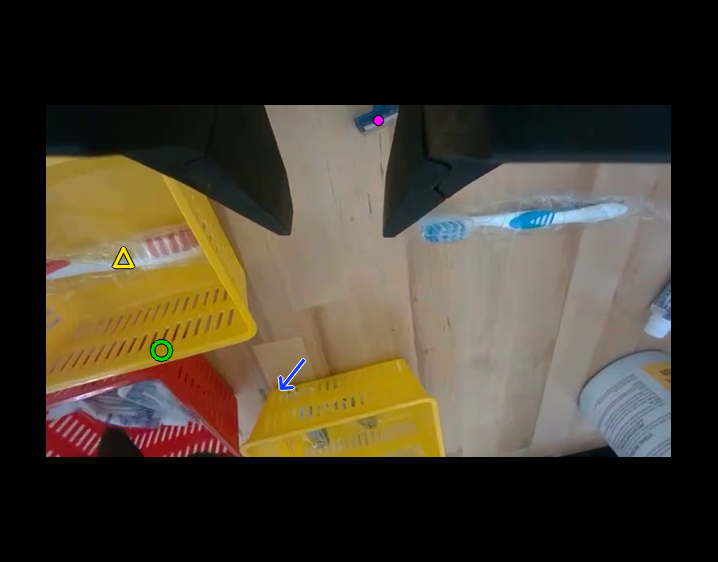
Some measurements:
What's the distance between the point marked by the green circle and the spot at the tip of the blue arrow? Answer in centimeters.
12.6 centimetres.

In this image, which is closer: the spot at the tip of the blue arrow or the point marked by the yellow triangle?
The point marked by the yellow triangle.

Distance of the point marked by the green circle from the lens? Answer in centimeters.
18.3 centimetres.

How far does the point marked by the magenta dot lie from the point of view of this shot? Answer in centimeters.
17.2 centimetres.

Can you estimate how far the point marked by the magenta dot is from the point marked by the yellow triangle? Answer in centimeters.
16.2 centimetres.

